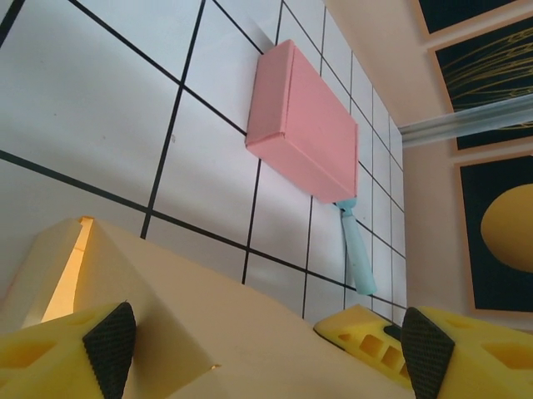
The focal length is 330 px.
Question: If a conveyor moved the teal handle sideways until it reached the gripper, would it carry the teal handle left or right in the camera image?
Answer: Left

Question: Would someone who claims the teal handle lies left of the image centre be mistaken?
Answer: Yes

